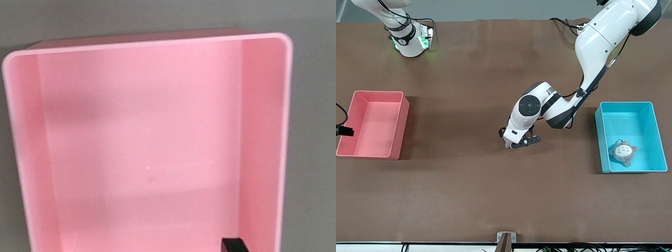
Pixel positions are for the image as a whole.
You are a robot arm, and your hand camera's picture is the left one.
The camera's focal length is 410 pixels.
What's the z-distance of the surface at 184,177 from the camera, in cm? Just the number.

49.3

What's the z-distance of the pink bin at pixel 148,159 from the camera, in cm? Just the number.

47.8

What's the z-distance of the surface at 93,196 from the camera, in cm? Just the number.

48.7

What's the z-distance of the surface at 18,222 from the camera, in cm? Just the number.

48.5

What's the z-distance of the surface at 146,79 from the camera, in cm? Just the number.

44.2

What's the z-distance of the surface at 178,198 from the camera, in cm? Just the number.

50.2

